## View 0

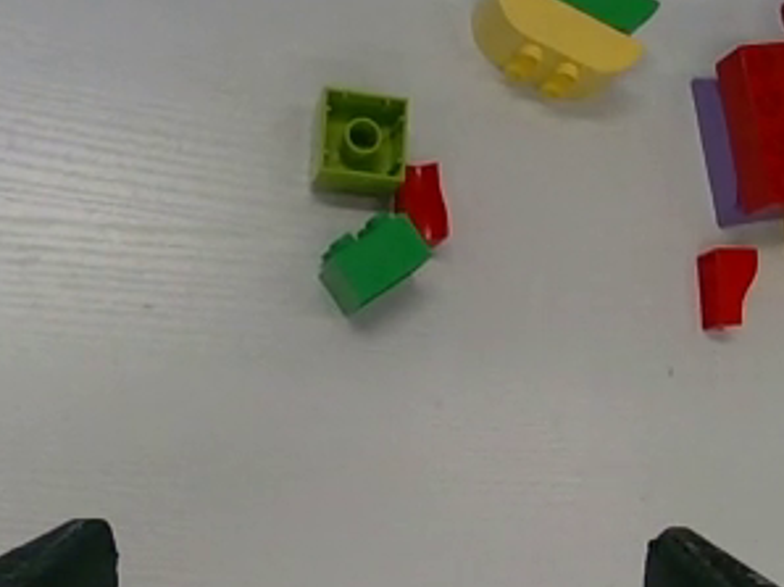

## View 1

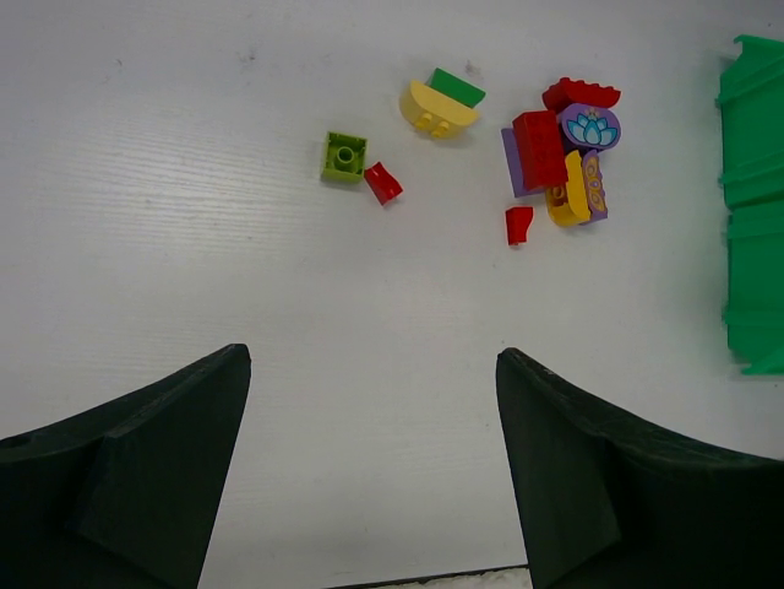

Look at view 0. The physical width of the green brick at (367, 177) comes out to 3 centimeters.
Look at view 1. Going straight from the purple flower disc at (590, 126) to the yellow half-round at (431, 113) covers 15 centimeters.
